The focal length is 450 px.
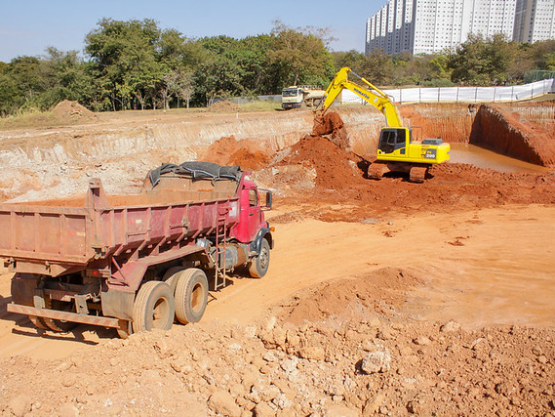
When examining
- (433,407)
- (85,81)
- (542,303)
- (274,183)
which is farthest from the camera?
(85,81)

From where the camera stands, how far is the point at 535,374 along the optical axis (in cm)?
520

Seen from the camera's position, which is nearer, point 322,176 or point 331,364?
point 331,364

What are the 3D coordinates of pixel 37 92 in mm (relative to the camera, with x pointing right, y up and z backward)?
(-21020, 10169, -39347)

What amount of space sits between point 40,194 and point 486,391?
52.5ft

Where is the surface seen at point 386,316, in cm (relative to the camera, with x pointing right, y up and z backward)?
(191, -189, -793)

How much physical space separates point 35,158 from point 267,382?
1620cm

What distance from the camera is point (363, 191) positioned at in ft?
66.8

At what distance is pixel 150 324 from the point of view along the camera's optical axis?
643cm

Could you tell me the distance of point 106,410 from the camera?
4.87 metres

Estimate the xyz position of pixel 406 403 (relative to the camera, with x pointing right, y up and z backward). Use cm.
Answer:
(144, -217, -506)

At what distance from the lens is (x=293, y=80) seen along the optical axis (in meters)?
52.7

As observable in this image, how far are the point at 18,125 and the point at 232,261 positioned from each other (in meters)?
21.0

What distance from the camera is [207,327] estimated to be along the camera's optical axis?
6.95 meters

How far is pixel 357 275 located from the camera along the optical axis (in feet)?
34.1

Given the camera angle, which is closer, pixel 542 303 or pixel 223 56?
pixel 542 303

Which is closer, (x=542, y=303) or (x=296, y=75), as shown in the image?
(x=542, y=303)

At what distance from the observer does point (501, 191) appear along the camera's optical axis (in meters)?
19.8

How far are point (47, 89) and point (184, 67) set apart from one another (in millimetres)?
12631

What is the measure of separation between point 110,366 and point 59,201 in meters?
11.4

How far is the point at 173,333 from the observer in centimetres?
647

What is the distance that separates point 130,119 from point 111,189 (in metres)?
13.2

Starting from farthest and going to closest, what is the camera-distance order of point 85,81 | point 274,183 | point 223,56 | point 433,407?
point 223,56 > point 85,81 > point 274,183 > point 433,407
